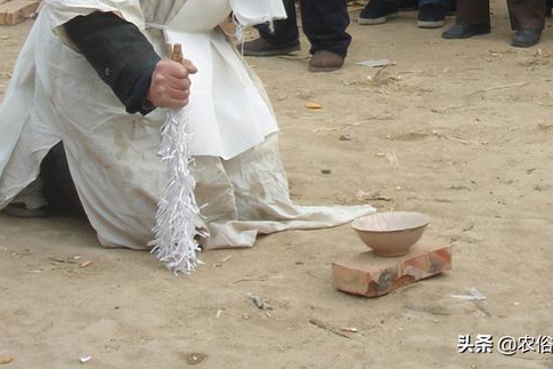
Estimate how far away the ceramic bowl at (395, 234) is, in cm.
625.4
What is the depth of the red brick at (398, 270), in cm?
618.3
